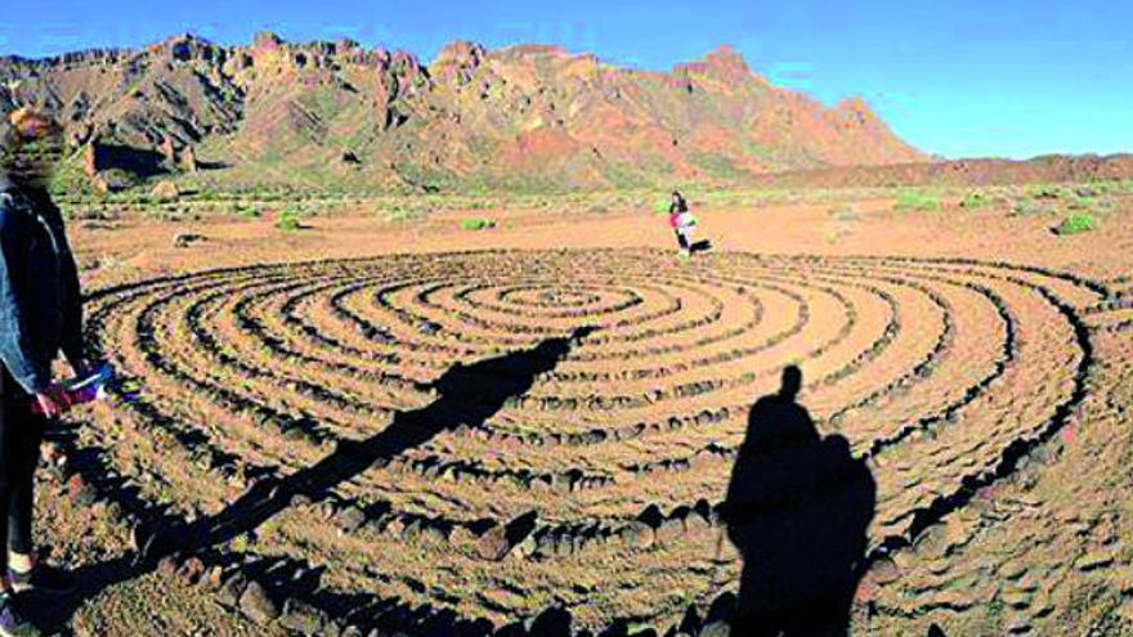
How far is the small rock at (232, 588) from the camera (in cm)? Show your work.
Edge pixels: (241, 571), (225, 604)
True size ≈ 23.4 cm
Apparent size = √((241 - 225)² + (604 - 571)²) = 37 px
Focal length ≈ 790 px
Distance from the camera = focal length × true size / apparent size = 790 × 23.4 / 37 = 499.6 cm
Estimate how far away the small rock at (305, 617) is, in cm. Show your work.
Edge pixels: (282, 609), (324, 626)
True size ≈ 27.8 cm
Apparent size = √((324 - 282)² + (626 - 609)²) = 45 px
Distance from the camera = focal length × true size / apparent size = 790 × 27.8 / 45 = 488.0 cm
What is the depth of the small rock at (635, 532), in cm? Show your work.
Edge pixels: (620, 534), (655, 534)
True size ≈ 26.3 cm
Apparent size = 655 - 620 = 35 px
Distance from the camera = focal length × true size / apparent size = 790 × 26.3 / 35 = 593.6 cm
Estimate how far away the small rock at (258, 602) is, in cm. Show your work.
Edge pixels: (242, 590), (276, 618)
True size ≈ 27.1 cm
Apparent size = √((276 - 242)² + (618 - 590)²) = 44 px
Distance from the camera = focal length × true size / apparent size = 790 × 27.1 / 44 = 486.6 cm
